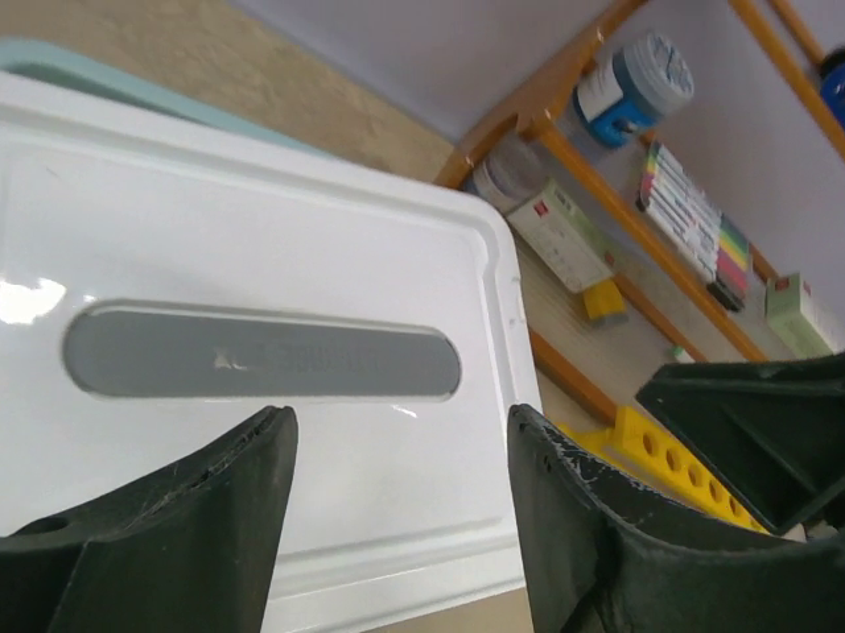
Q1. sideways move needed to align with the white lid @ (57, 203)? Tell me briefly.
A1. Maybe 12.5 cm to the left.

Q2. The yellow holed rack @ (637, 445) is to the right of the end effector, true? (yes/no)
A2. Yes.

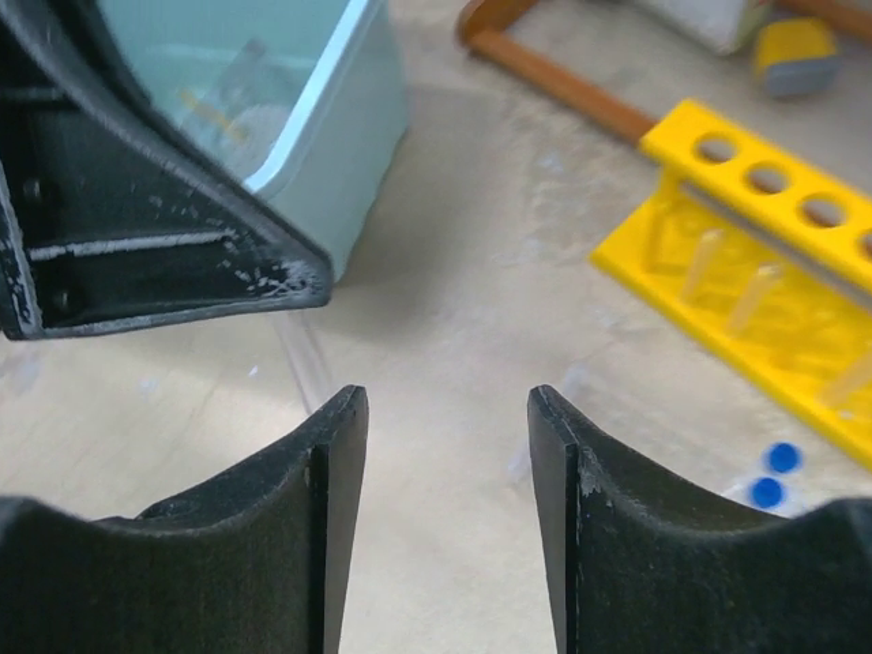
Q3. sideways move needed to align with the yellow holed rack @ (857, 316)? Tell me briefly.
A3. Maybe 23.9 cm to the right.

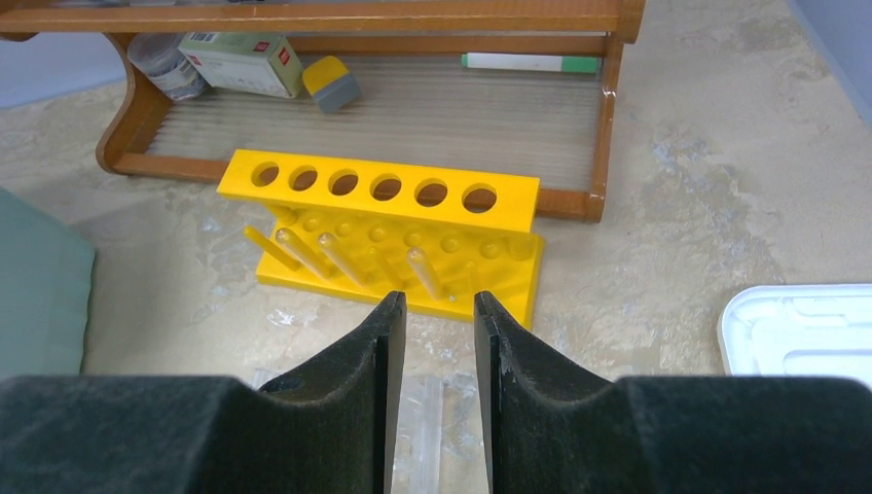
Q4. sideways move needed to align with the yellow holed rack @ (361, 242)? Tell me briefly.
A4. Maybe 6.7 cm to the left.

